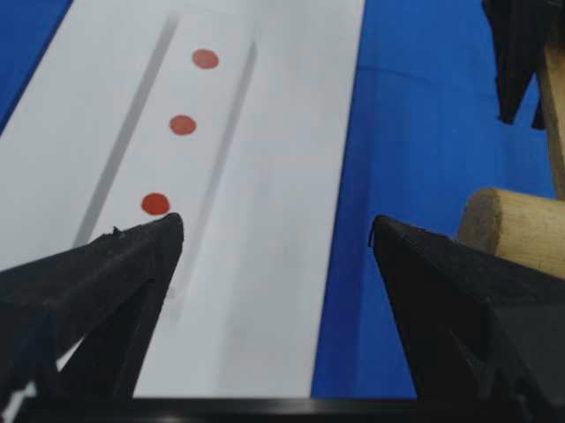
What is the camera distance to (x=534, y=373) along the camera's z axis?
0.085m

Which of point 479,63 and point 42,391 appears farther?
point 479,63

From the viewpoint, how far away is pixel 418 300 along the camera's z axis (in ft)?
0.441

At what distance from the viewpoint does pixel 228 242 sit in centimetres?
34.8

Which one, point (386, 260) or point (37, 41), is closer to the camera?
point (386, 260)

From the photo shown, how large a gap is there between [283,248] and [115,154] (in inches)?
5.00

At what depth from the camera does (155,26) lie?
1.411 feet

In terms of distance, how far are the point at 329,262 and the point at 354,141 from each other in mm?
99

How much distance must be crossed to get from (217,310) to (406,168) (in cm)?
17.1

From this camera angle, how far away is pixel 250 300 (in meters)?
0.332

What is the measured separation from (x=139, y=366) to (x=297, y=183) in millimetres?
254

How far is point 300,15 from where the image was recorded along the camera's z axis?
459 millimetres

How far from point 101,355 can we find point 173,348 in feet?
0.616

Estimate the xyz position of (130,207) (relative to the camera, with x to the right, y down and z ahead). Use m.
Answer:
(-0.084, -0.001, 0.331)

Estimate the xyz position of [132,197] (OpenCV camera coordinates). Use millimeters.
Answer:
(-83, -7, 334)

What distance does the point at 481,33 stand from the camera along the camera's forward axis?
48.5 cm

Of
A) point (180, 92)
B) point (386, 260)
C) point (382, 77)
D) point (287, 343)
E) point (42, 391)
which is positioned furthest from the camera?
point (382, 77)

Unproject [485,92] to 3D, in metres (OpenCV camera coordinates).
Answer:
(0.170, -0.093, 0.450)

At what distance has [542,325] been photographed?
0.089 m

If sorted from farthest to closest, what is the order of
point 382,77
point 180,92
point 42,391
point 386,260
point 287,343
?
point 382,77
point 180,92
point 287,343
point 386,260
point 42,391

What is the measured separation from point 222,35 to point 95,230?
179mm

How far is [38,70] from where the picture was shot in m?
0.394

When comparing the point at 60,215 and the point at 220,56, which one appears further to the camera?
the point at 220,56
